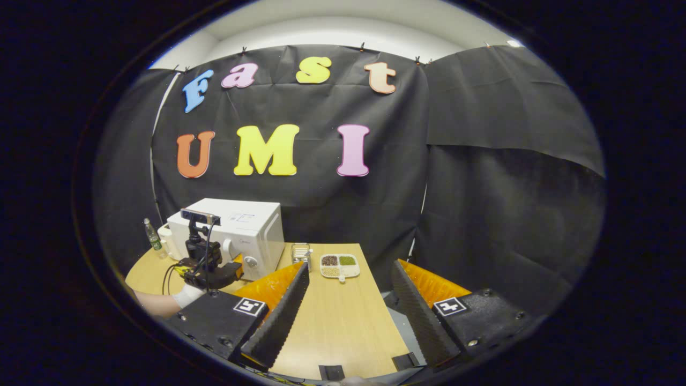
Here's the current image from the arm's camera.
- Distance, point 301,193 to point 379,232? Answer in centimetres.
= 51.1
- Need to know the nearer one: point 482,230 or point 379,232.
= point 482,230
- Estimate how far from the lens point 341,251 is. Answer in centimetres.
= 77.5
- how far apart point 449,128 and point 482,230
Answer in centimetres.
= 57.2
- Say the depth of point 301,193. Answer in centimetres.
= 87.0
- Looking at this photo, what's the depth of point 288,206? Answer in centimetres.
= 87.2
